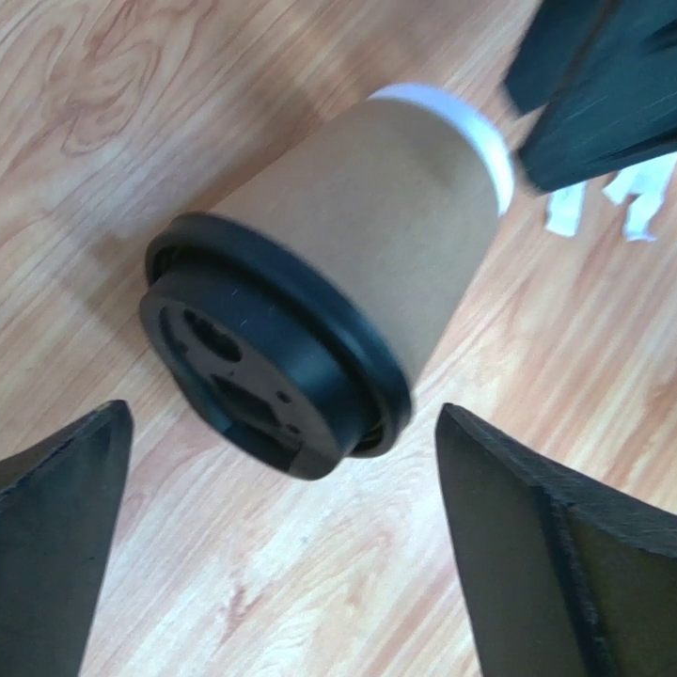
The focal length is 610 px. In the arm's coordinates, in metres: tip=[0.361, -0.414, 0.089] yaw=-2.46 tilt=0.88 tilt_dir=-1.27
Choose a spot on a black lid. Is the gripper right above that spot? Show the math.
Black lid: at (275, 354)
Going straight down, the gripper lands at: (283, 421)
Gap right in the picture ≈ -0.010 m
Gap up in the picture ≈ 0.019 m
Picture right, in the arm's axes = (cos(yaw), sin(yaw)) = (cos(-2.46), sin(-2.46)) = (-0.777, -0.630)
Picture up, in the arm's axes = (-sin(yaw), cos(yaw)) = (0.630, -0.777)
Move = gap right × picture right + gap up × picture up = -0.010 × (-0.777, -0.630) + 0.019 × (0.630, -0.777) = (0.020, -0.008) m
New position = tip + move = (0.361, -0.414) + (0.020, -0.008) = (0.381, -0.422) m
Distance to move = √(0.020² + (-0.008)²) = 0.022 m
Lined up (within 0.02 m)? 0.022 ≥ 0.02, so no
